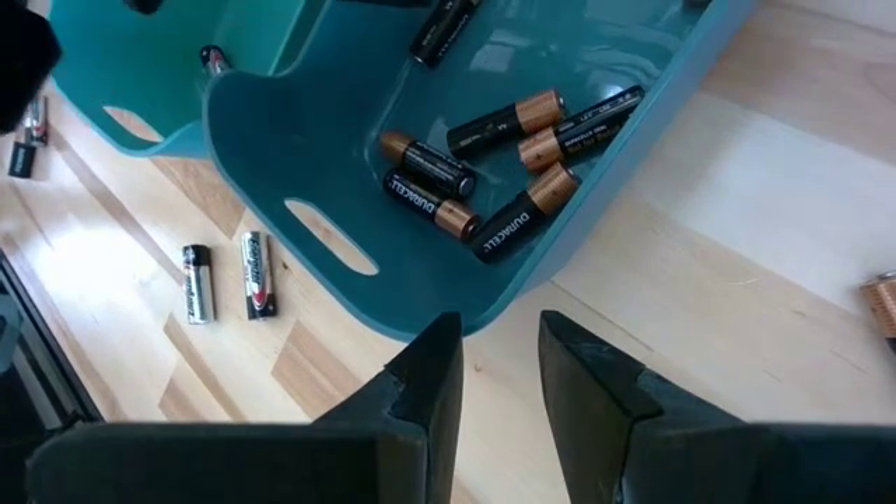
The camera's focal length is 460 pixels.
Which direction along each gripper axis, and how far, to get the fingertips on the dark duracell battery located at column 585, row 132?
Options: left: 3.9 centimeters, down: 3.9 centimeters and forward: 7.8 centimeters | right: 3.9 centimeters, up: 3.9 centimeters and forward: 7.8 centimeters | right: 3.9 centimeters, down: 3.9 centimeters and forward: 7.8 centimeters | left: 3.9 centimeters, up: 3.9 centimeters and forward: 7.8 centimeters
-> right: 3.9 centimeters, up: 3.9 centimeters and forward: 7.8 centimeters
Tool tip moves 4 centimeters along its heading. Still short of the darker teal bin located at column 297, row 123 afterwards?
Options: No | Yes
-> Yes
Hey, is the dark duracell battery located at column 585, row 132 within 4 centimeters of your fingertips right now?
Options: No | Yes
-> No
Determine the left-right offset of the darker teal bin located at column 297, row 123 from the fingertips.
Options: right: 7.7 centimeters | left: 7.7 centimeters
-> left: 7.7 centimeters
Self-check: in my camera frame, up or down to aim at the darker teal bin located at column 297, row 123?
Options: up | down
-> up
